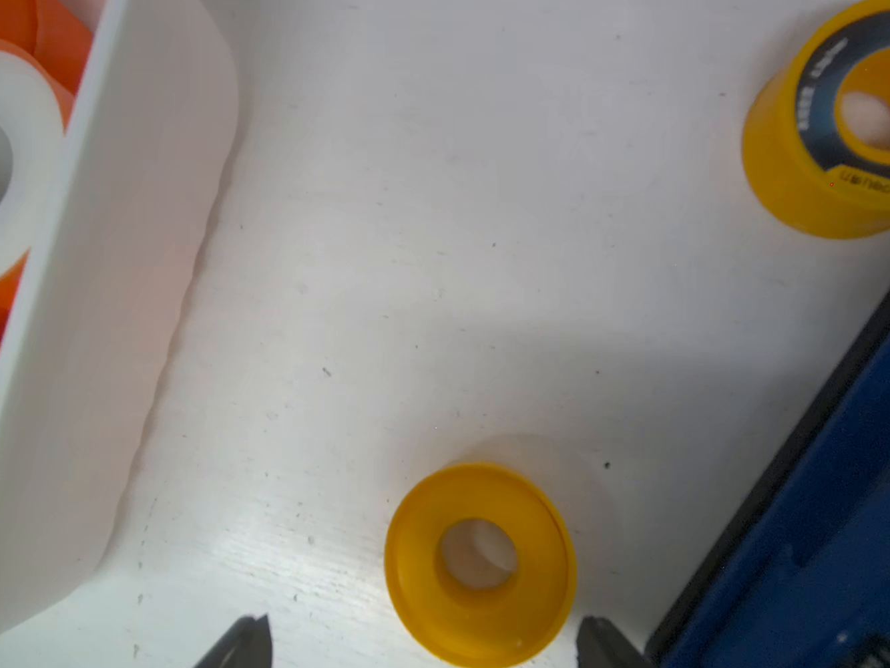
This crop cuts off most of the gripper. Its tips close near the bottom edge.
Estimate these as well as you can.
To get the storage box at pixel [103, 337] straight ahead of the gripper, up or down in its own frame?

In the tool frame, pointing straight at the storage box at pixel [103, 337] requires the gripper to move up.

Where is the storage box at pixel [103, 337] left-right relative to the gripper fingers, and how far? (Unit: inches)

The lateral shift required before the jaws line up with the storage box at pixel [103, 337] is 3.6 in left.

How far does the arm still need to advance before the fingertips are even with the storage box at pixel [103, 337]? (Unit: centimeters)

The storage box at pixel [103, 337] lies ahead of the gripper tips, along the gripper axis, by 6.1 cm.

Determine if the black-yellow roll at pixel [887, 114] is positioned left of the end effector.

nope

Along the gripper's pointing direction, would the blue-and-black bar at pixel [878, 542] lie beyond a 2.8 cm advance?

nope

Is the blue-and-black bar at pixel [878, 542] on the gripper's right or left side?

For alignment with the blue-and-black bar at pixel [878, 542], the direction of travel is right.

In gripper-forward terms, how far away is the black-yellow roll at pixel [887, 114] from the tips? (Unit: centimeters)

Looking down the gripper's axis, the fingertips are behind the black-yellow roll at pixel [887, 114] by 8.8 cm.

